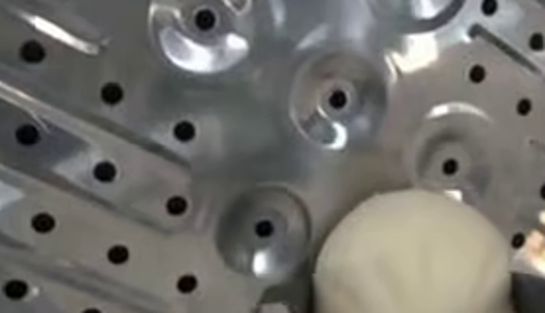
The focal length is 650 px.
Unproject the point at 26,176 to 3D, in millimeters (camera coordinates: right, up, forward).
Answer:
(-72, -6, 209)

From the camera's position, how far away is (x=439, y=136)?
0.230m

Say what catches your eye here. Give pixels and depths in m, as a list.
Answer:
- perforated tray [345, 26]: 0.216 m
- bun [412, 280]: 0.224 m

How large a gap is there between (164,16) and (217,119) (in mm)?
36

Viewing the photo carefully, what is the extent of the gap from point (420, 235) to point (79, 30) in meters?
0.129

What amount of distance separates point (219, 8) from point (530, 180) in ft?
0.433

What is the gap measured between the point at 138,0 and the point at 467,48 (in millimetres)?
112

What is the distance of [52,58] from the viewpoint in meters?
0.204

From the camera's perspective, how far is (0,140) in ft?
0.674

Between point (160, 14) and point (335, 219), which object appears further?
point (335, 219)

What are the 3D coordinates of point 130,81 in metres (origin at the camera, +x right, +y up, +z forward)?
(-0.042, 0.023, 0.209)

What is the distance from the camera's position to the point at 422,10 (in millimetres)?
219

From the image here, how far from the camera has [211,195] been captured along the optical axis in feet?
0.723

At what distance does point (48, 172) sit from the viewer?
21.0 cm

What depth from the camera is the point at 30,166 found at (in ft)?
0.685

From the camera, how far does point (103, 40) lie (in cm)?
20.5

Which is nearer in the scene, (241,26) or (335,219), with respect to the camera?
(241,26)
